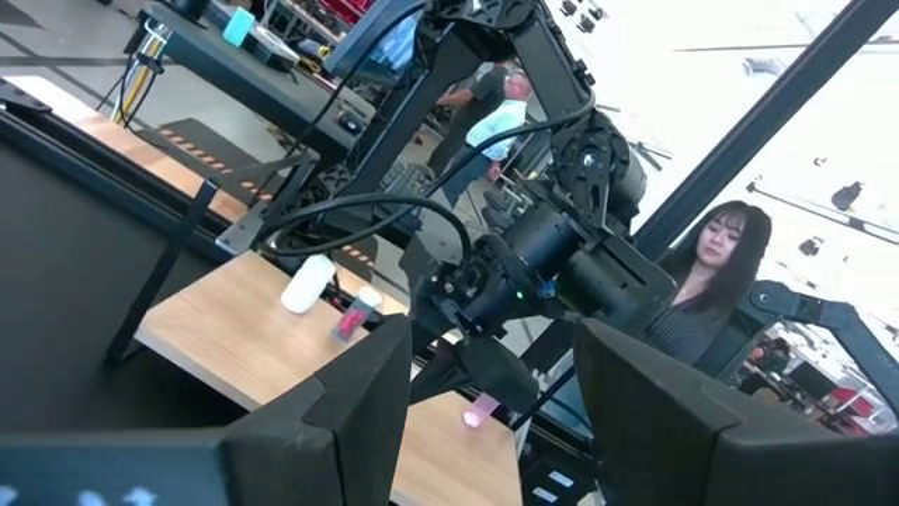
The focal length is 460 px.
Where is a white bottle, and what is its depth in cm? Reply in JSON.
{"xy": [311, 280], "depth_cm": 47.5}
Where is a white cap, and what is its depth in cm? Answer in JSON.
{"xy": [370, 295], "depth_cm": 50.5}
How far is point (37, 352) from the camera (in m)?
0.324
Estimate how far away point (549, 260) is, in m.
0.345
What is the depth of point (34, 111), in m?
0.512
